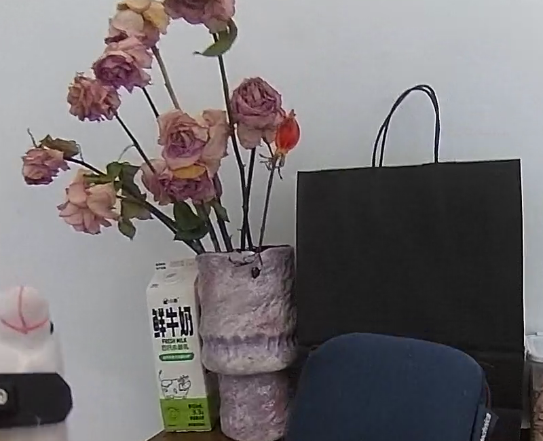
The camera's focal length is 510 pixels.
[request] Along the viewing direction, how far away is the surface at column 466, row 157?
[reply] about 588 millimetres
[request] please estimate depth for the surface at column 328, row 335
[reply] about 544 millimetres
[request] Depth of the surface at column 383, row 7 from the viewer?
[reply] about 639 millimetres
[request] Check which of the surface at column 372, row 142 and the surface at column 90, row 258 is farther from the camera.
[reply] the surface at column 90, row 258
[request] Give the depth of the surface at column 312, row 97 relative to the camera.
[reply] about 676 millimetres
